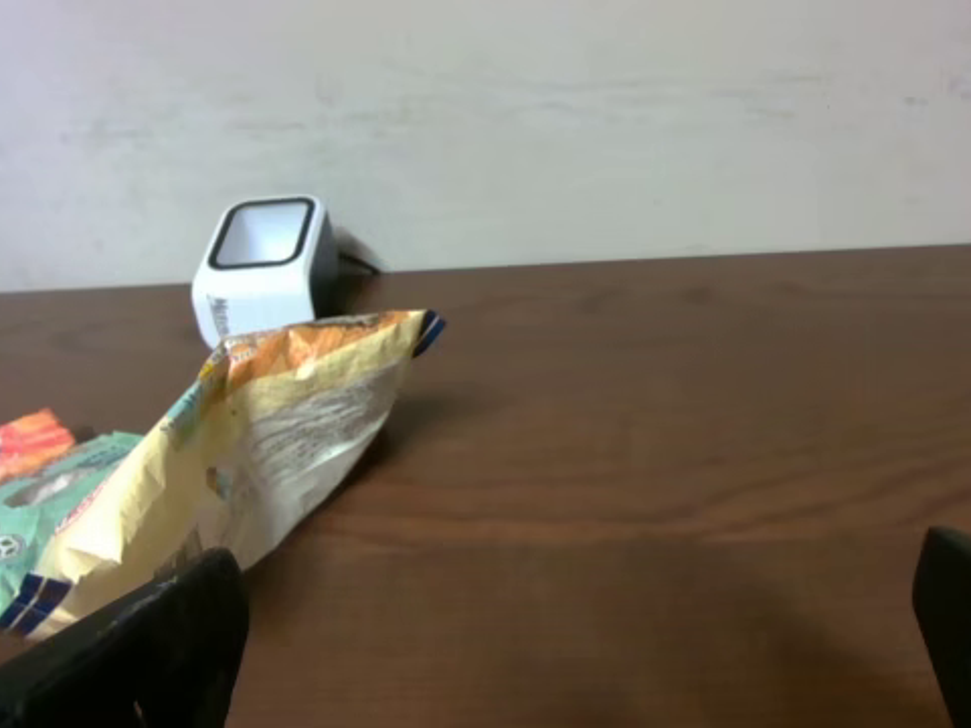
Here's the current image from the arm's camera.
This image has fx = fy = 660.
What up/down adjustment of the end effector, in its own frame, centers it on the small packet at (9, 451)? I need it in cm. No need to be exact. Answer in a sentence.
The up/down offset of the small packet at (9, 451) from the tool axis, in the gripper frame, is 13 centimetres down.
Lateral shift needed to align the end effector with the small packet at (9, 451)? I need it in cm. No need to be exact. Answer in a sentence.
Measured left/right from the fingertips, the small packet at (9, 451) sits 31 centimetres to the left.
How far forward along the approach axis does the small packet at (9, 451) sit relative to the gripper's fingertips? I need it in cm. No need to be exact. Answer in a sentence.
Along where the gripper points, the separation between its tips and the small packet at (9, 451) is 23 centimetres.
